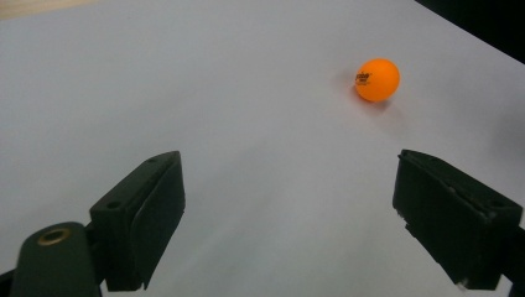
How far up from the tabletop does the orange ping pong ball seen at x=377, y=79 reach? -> Approximately 1.5 inches.
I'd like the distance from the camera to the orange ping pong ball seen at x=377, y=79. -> Approximately 9.5 inches.
